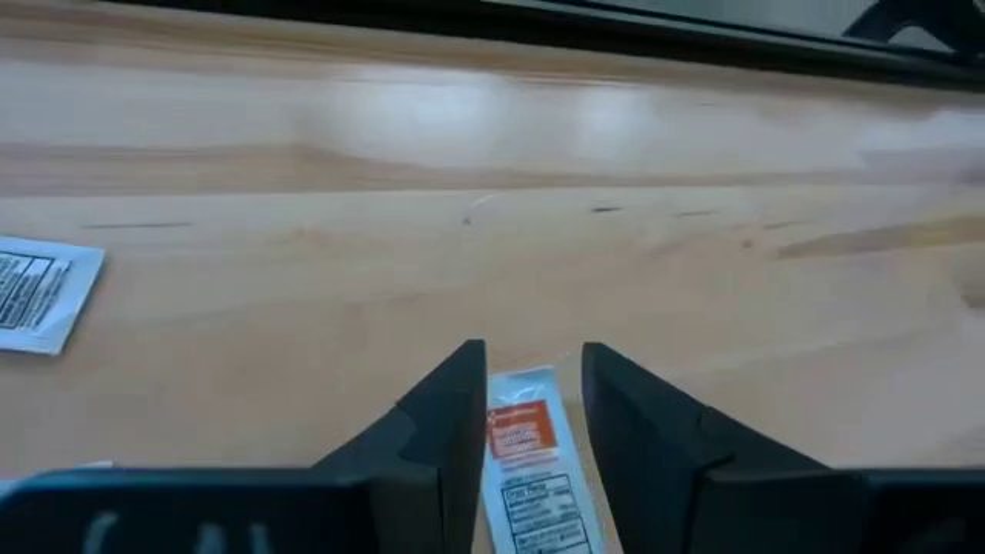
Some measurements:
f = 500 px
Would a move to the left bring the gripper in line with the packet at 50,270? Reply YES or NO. YES.
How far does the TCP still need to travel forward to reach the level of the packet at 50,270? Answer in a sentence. Ignoring sideways offset, the packet at 50,270 is ahead of the fingertips along the gripper's axis by 3.1 cm.
